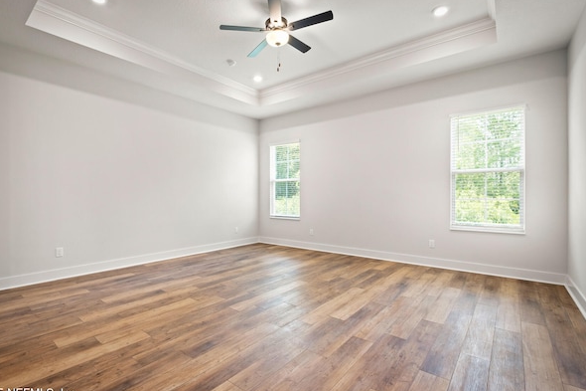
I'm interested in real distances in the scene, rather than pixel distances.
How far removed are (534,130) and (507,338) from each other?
285 cm

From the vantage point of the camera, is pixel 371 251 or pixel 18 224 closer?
pixel 18 224

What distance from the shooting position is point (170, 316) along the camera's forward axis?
253 cm

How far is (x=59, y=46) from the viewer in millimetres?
3330

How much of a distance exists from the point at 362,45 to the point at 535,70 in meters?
2.23

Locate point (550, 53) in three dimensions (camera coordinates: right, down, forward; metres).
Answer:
(3.25, -1.79, 3.68)

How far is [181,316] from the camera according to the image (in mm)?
2533

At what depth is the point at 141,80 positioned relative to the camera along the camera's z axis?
4.36 m

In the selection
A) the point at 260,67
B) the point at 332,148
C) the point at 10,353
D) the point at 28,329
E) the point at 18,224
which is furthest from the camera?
the point at 332,148

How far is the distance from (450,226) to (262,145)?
4.26 metres

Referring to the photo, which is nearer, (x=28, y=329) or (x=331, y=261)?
(x=28, y=329)

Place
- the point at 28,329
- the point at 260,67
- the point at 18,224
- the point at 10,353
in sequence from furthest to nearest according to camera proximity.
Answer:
1. the point at 260,67
2. the point at 18,224
3. the point at 28,329
4. the point at 10,353

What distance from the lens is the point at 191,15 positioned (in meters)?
3.22

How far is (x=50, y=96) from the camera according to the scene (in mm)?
3627

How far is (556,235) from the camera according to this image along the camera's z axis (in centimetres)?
361

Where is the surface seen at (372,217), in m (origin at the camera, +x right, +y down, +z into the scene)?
(1.42, 0.39, 5.08)

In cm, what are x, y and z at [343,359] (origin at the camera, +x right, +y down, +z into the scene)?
(34, 110, 189)

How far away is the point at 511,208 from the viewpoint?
3910 mm

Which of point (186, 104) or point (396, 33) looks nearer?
point (396, 33)

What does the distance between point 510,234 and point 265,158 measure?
4755 mm

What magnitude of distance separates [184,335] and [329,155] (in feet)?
14.0

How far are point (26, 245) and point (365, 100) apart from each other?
5.48 m

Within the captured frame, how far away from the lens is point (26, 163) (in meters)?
3.43
